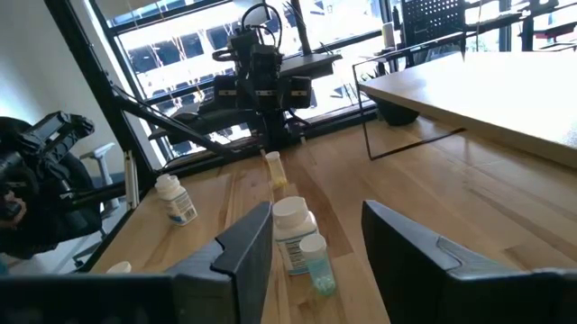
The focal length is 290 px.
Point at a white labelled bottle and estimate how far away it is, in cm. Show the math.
Pixel: (181, 211)
Edges: (164, 175), (186, 223)
Apparent size = sqrt((186 - 164)**2 + (223 - 175)**2) = 53 px
True size ~ 9.4 cm
Distance = focal length * true size / apparent size = 290 * 9.4 / 53 = 51.4 cm
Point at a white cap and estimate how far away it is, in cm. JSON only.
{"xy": [289, 208], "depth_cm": 32.0}
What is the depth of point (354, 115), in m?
0.781
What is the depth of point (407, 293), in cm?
7.5
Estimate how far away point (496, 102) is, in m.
0.263
